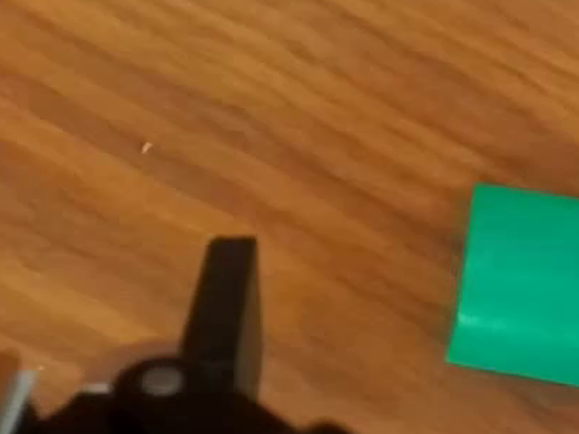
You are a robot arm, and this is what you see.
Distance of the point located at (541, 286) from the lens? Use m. Roughly 0.183 m.
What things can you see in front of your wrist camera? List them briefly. A green block, a wood-grain surface, part of a black gripper and a tiny pale speck.
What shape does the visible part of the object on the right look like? It looks roughly rectangular, with straight edges, and is cut off by the right side of the view.
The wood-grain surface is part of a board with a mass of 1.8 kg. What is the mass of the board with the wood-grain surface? The board has a mass of 1.8 kg.
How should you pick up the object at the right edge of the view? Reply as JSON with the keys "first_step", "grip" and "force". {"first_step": "move right until the whole object is in view", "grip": "close the jaws on two opposite sides", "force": "gentle but firm"}
